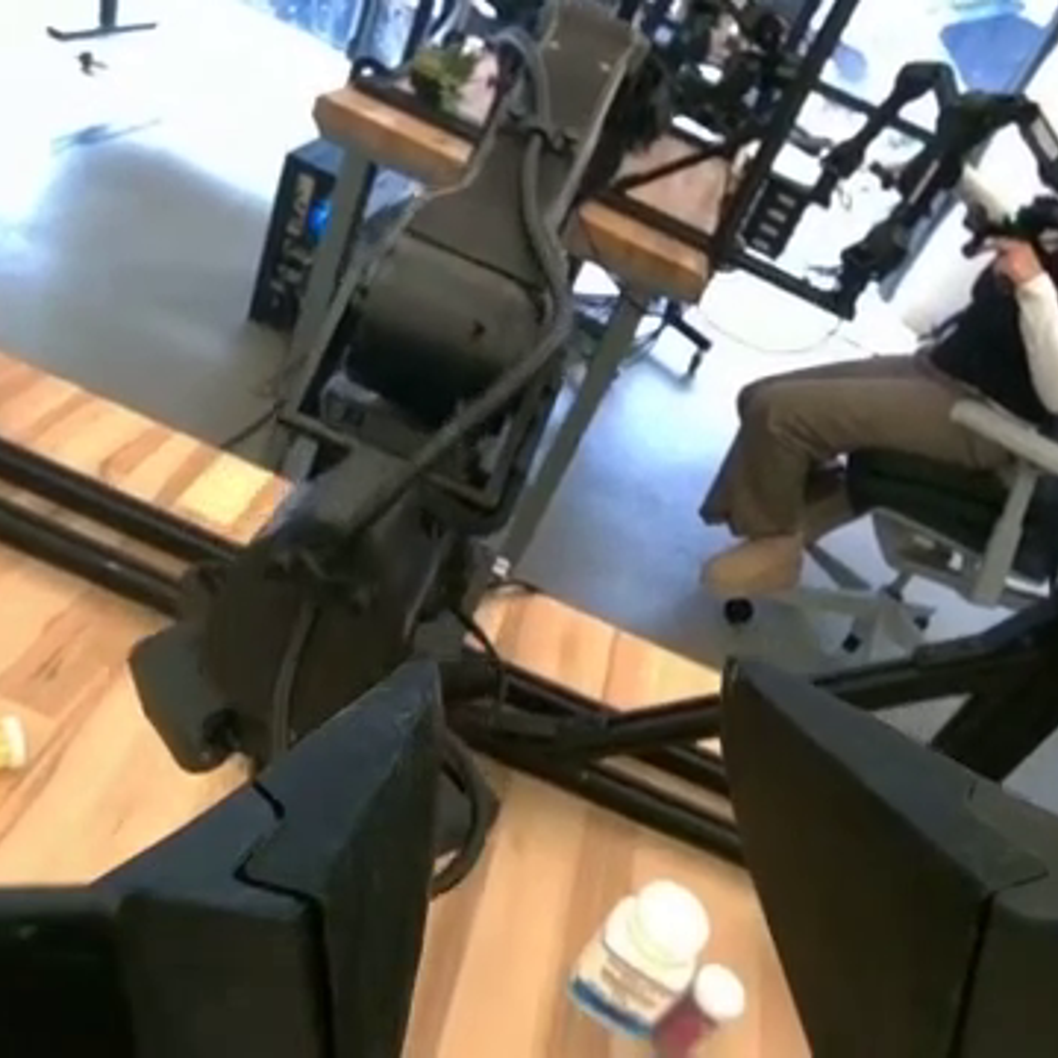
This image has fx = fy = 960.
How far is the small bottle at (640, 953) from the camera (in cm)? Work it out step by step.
True span ≈ 4.9 cm
Endpoints: (604, 927), (685, 986)
Span in pixels = √((685 - 604)² + (986 - 927)²) = 100 px
Distance from the camera = focal length · true span / span in pixels = 960 · 4.9 / 100 = 47.0 cm
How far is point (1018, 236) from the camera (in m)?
1.852
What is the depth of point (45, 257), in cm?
257.9
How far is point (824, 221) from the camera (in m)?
2.136
